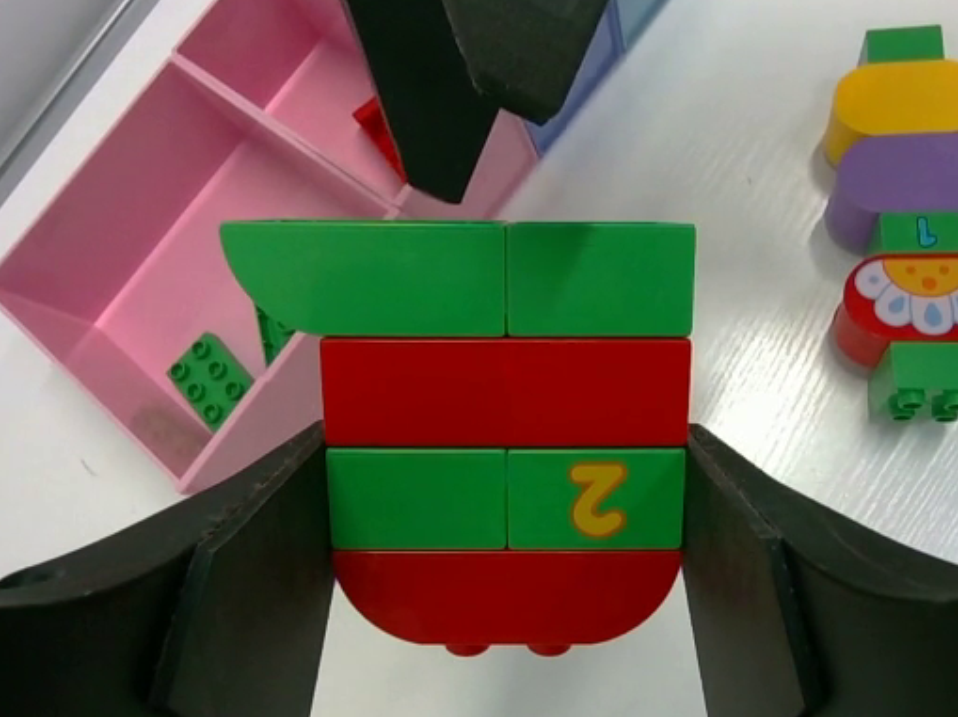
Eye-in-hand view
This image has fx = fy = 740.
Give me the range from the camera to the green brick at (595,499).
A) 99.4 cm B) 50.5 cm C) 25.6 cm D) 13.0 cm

D

